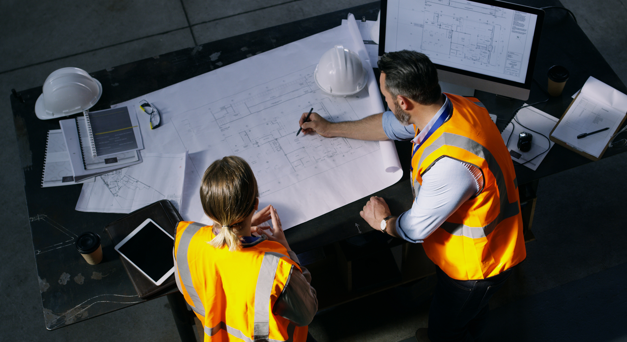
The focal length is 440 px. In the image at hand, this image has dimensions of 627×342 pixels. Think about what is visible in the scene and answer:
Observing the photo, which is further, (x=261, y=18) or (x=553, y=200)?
(x=261, y=18)

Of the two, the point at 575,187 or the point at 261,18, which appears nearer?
the point at 575,187

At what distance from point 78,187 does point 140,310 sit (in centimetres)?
115

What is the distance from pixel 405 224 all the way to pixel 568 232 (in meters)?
1.88

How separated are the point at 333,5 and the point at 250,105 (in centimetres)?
235

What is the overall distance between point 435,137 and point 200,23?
312 cm

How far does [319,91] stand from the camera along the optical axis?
7.26ft

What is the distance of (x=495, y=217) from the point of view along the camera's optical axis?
159cm

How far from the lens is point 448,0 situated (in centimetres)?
188

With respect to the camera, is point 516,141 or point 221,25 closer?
point 516,141

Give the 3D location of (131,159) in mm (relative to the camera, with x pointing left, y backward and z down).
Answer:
(824, -2002, -53)

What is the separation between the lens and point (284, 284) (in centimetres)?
134

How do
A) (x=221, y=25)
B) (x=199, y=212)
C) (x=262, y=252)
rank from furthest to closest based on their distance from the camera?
1. (x=221, y=25)
2. (x=199, y=212)
3. (x=262, y=252)

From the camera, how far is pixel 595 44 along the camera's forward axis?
373 cm

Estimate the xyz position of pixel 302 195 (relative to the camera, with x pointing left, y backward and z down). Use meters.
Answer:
(0.05, -1.89, 0.10)

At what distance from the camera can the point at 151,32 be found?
12.9 ft

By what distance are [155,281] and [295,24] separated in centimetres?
155

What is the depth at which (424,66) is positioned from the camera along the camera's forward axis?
151 cm

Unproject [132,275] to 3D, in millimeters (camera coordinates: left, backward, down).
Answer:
(688, -1688, 396)

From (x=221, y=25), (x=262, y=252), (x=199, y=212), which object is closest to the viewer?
(x=262, y=252)

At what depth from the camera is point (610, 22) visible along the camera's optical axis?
3848mm

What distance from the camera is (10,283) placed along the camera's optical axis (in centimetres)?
287

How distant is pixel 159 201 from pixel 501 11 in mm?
1619
